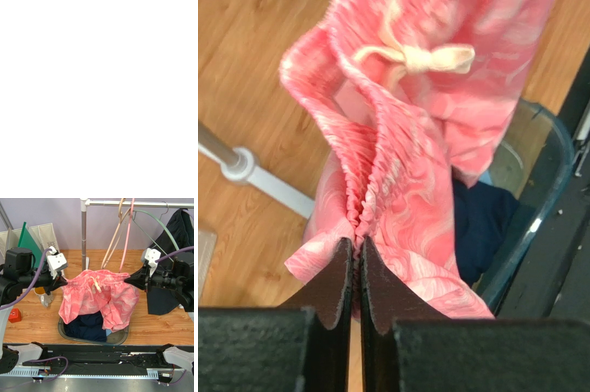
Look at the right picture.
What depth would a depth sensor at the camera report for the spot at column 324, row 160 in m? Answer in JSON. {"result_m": 0.571}
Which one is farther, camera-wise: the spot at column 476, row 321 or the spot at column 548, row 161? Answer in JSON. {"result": "spot at column 548, row 161"}
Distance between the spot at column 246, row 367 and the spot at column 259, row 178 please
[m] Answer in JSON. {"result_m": 0.559}
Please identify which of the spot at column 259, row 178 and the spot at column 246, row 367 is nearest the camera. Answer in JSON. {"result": "spot at column 246, row 367"}
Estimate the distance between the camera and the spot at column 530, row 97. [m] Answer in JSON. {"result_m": 0.581}
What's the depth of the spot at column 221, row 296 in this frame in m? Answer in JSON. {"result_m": 0.533}
